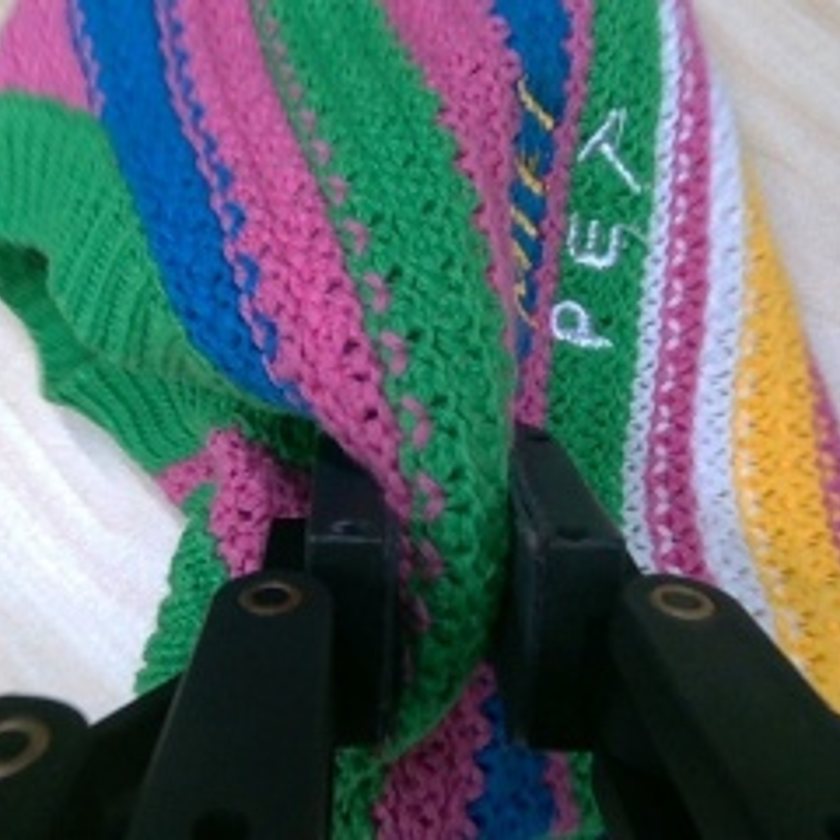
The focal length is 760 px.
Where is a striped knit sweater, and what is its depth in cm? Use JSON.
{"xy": [376, 222], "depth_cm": 9.4}
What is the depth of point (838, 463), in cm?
11.5
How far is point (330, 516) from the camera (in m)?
0.078
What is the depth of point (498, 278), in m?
0.102
